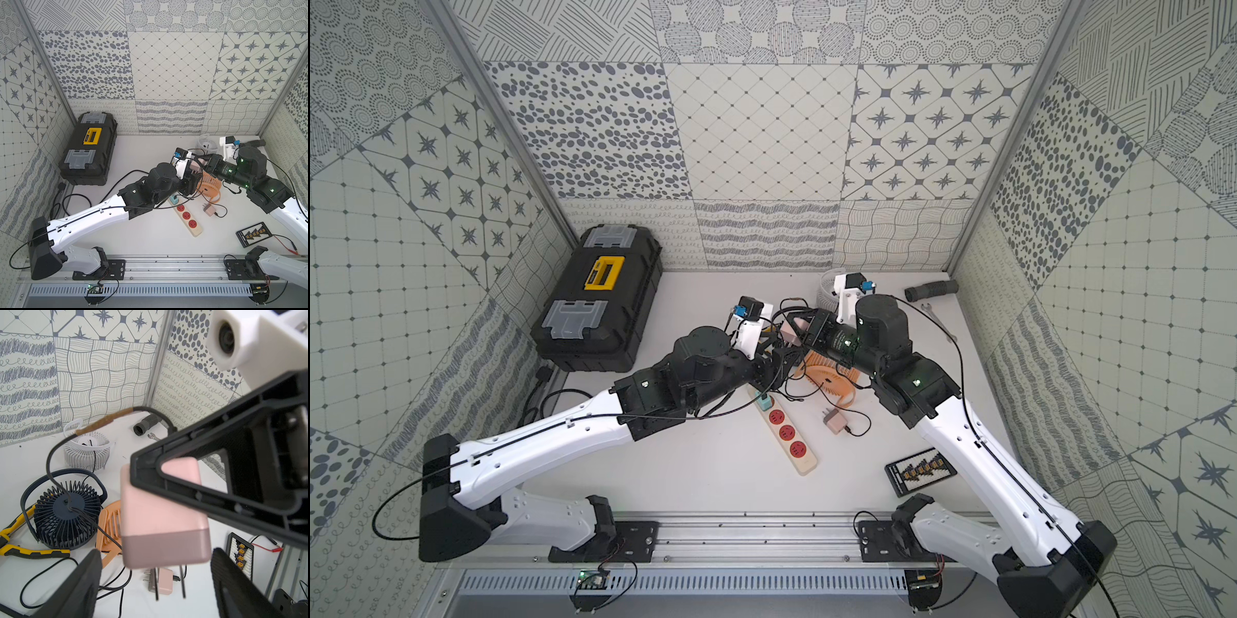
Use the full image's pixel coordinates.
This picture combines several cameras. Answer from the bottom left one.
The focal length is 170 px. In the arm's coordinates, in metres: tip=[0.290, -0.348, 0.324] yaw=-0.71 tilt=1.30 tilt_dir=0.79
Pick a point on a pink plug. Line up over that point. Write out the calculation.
Pink plug: pixel (162, 518)
Where the gripper would land: (157, 558)
Gap right in the picture ≈ -0.005 m (measured parallel to the ground, though from here the point appears right of the landing spot)
Gap up in the picture ≈ 0.005 m
Picture right, in the arm's axes = (cos(yaw), sin(yaw)) = (cos(-0.71), sin(-0.71)) = (0.758, -0.652)
Picture up, in the arm's axes = (-sin(yaw), cos(yaw)) = (0.652, 0.758)
Move = gap right × picture right + gap up × picture up = -0.005 × (0.758, -0.652) + 0.005 × (0.652, 0.758) = (-0.001, 0.007) m
Target = tip + move = (0.290, -0.348) + (-0.001, 0.007) = (0.289, -0.341) m
Distance to move = √((-0.001)² + 0.007²) = 0.007 m
Already lined up (within 0.02 m)? 0.007 < 0.02, so yes
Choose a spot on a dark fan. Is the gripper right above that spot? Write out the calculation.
Dark fan: pixel (67, 512)
Where the gripper would land: (157, 558)
Gap right in the picture ≈ -0.123 m
Gap up in the picture ≈ 0.154 m
Picture right, in the arm's axes = (cos(yaw), sin(yaw)) = (cos(-0.71), sin(-0.71)) = (0.758, -0.652)
Picture up, in the arm's axes = (-sin(yaw), cos(yaw)) = (0.652, 0.758)
Move = gap right × picture right + gap up × picture up = -0.123 × (0.758, -0.652) + 0.154 × (0.652, 0.758) = (0.007, 0.197) m
Target = tip + move = (0.290, -0.348) + (0.007, 0.197) = (0.297, -0.151) m
Distance to move = √(0.007² + 0.197²) = 0.197 m
Lined up (within 0.02 m)? 0.197 ≥ 0.02, so no
